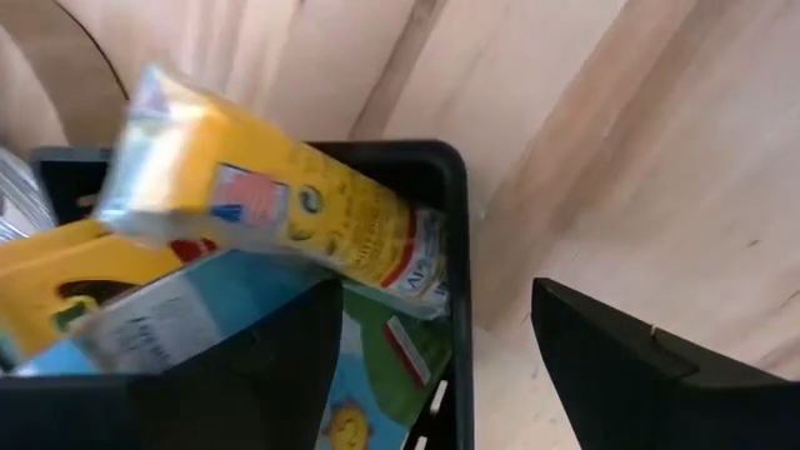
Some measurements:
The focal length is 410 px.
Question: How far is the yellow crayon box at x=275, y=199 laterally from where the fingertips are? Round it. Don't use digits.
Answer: Left: three centimetres

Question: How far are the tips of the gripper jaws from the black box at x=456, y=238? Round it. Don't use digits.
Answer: Three centimetres

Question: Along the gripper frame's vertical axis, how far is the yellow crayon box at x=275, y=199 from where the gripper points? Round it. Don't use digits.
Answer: Up: four centimetres

